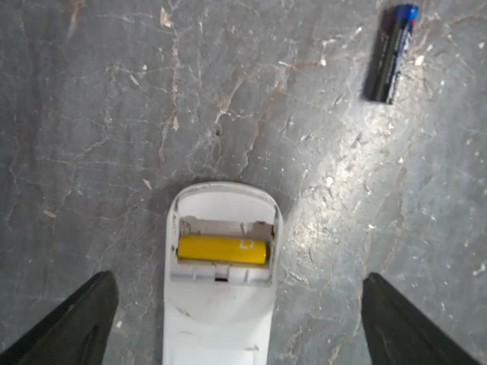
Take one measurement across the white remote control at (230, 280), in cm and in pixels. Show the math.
True size ≈ 5.5 cm
Opposite edges: (164, 279), (277, 282)
Size in the image = √((277 - 164)² + (282 - 279)²) = 113 px
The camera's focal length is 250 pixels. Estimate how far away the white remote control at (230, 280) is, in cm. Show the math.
Distance from the camera = focal length × true size / size in the image = 250 × 5.5 / 113 = 12.2 cm
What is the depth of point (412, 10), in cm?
11.4
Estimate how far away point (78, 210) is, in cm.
13.4
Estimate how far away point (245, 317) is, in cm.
12.7
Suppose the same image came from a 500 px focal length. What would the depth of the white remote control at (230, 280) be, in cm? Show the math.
Distance from the camera = focal length × true size / size in the image = 500 × 5.5 / 113 = 24.3 cm
